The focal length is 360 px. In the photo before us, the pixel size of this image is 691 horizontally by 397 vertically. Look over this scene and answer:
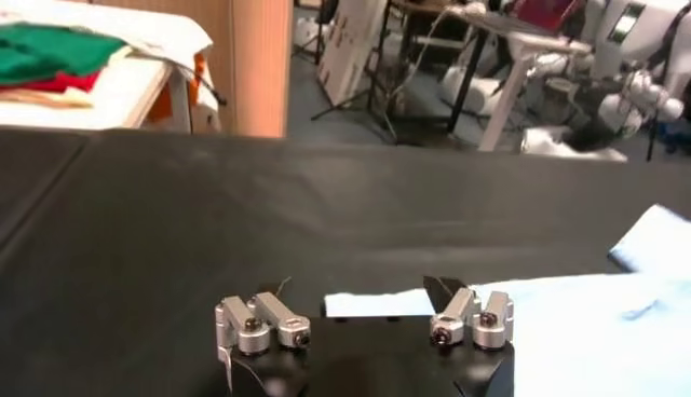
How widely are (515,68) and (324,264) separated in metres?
1.70

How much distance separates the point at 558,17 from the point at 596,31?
1.210ft

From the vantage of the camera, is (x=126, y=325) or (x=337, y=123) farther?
(x=337, y=123)

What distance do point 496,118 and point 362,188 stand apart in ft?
5.29

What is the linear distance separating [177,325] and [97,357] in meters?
0.05

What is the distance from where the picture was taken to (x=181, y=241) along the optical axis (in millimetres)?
296

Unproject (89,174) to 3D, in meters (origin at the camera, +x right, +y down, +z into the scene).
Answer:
(-0.250, -0.025, 0.342)

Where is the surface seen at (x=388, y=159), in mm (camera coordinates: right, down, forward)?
(54, -52, 458)

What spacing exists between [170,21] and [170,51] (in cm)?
23.4

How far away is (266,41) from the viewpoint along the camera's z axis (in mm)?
1339

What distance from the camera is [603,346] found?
0.27 metres

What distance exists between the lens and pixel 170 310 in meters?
0.25

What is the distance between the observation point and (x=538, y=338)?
0.891 ft

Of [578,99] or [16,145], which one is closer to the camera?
[16,145]

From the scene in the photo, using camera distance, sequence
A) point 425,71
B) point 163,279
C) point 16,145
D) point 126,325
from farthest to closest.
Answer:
1. point 425,71
2. point 16,145
3. point 163,279
4. point 126,325

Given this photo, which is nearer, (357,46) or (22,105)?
(22,105)

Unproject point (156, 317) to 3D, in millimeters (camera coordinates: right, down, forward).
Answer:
(-130, 81, 240)

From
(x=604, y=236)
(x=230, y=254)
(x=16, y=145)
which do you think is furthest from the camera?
(x=604, y=236)

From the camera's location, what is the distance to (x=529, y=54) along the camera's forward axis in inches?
57.59

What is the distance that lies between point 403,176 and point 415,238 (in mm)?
108

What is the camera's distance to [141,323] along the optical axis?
0.773 feet

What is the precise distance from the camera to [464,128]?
8.566 feet

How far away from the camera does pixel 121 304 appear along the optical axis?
0.796 ft
